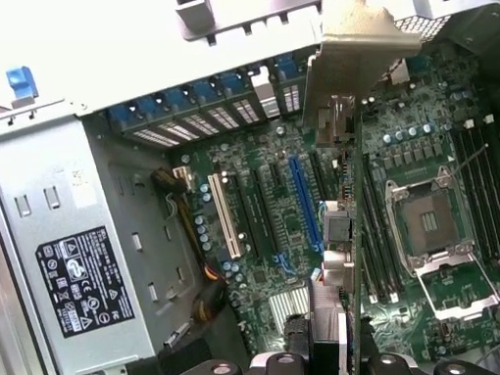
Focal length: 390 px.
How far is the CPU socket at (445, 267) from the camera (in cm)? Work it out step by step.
True span ≈ 13.7 cm
Opposite edges: (415, 183), (464, 319)
Span in the image = √((464 - 415)² + (319 - 183)²) = 145 px
Distance = focal length × true span / span in the image = 390 × 13.7 / 145 = 36.8 cm
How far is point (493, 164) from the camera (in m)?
0.387
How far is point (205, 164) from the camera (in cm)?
38.9
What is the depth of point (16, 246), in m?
0.250
